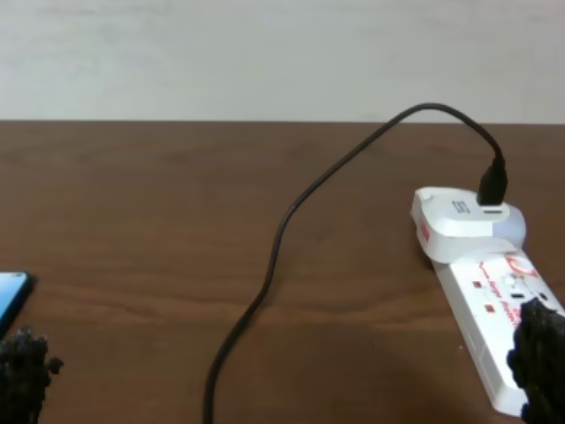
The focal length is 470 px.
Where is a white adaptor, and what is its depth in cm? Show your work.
Pixel: (471, 235)
Opposite edges: (451, 309), (536, 272)
Span in pixels = √((536 − 451)² + (309 − 272)²) = 93 px
Real span ≈ 6.7 cm
Depth = focal length × real span ÷ span in pixels = 470 × 6.7 ÷ 93 = 33.9 cm
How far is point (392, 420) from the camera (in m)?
0.26
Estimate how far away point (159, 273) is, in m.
0.37
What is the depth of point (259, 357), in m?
0.30
